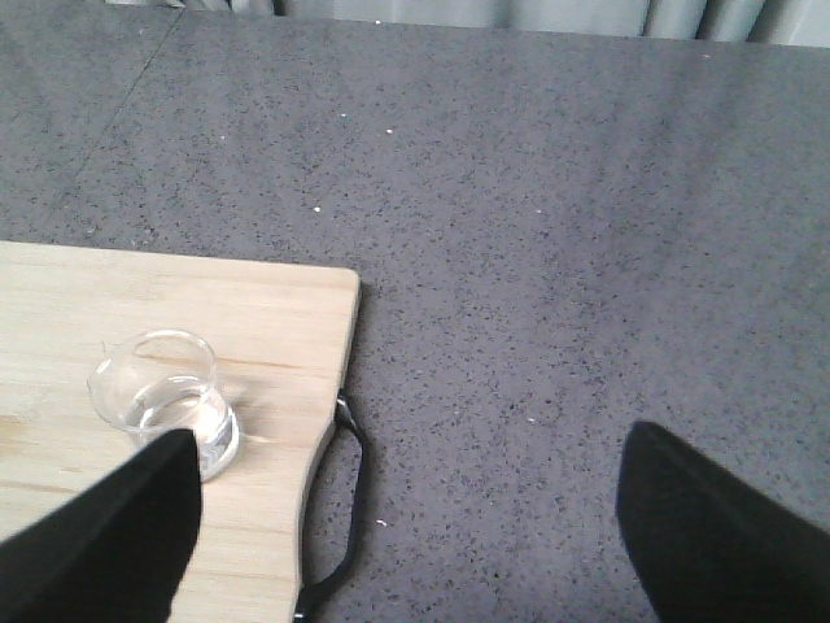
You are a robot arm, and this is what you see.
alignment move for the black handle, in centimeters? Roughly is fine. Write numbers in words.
Left: four centimetres and down: fourteen centimetres
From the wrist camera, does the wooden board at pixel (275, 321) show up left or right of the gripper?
Left
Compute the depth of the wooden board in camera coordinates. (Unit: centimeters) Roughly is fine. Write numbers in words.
Thirty-six centimetres
